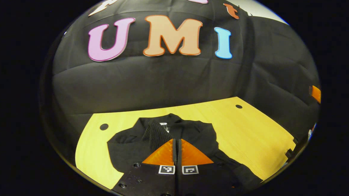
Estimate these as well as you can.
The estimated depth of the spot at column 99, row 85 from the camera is 43.3 cm.
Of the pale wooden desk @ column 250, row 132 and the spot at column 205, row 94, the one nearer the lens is the pale wooden desk @ column 250, row 132.
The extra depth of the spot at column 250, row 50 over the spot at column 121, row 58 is 12.4 cm.
